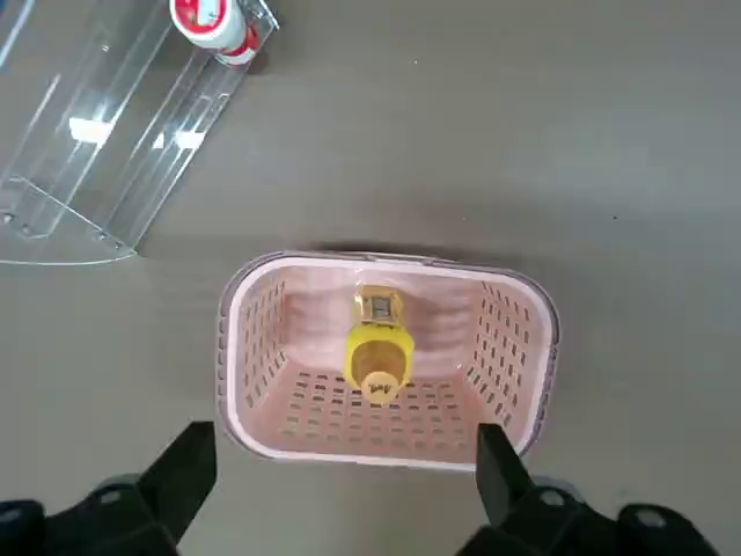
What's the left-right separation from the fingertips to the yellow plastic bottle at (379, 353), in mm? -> right 10 millimeters
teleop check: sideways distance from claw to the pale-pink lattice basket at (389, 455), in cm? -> right 2.0 centimeters
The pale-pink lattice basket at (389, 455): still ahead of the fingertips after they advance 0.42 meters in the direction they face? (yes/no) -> no
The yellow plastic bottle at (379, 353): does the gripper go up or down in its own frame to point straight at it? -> down
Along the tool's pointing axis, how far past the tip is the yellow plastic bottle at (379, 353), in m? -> about 0.216 meters
